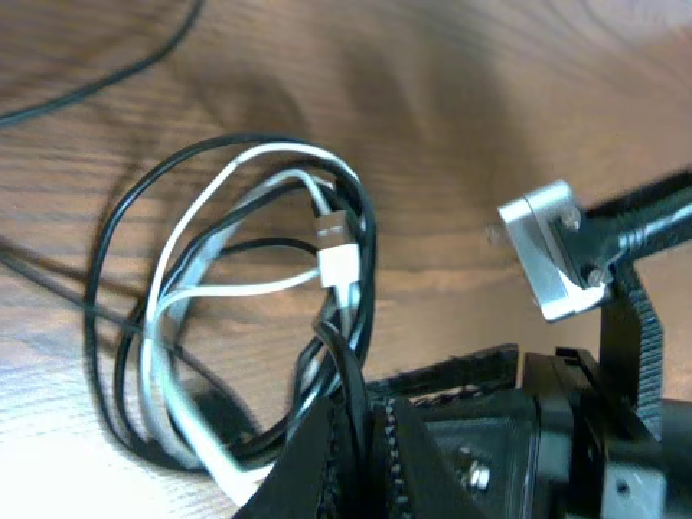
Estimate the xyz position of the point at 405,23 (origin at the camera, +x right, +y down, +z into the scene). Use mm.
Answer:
(43, -168, 331)

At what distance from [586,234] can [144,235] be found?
19.8cm

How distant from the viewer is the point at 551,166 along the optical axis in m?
0.442

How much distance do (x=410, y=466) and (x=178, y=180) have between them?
0.214m

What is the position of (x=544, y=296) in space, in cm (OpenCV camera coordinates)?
(5.9, 1.1, 13.6)

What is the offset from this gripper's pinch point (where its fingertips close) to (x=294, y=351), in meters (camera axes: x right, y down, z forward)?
(-0.034, 0.022, 0.190)

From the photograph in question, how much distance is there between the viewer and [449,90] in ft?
1.175

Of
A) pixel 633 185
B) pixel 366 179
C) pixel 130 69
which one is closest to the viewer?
pixel 130 69

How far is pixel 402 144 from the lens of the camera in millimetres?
333

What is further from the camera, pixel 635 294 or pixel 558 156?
pixel 558 156

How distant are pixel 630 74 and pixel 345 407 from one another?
0.609 meters

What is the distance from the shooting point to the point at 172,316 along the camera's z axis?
0.242 meters

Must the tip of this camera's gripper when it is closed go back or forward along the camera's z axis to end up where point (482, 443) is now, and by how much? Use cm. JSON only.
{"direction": "forward", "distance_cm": 2.8}

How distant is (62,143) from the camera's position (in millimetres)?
215

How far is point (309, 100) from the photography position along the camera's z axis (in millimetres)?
287

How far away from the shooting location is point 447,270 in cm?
36.1

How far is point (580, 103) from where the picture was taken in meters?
0.469

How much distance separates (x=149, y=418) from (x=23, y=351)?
6.5cm

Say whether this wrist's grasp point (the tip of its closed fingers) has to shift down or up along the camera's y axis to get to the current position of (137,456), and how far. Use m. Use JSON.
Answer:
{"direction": "down", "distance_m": 0.064}

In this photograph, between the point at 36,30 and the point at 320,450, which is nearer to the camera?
the point at 320,450

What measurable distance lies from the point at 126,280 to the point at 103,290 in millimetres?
11

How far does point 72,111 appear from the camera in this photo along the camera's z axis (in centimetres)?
21.6

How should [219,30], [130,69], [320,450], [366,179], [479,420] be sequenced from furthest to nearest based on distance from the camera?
1. [366,179]
2. [219,30]
3. [130,69]
4. [479,420]
5. [320,450]

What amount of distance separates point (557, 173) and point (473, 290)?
16.3 centimetres

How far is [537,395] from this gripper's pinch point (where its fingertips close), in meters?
0.070

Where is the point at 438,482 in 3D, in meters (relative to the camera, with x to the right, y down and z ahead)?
(0.012, 0.030, 0.062)
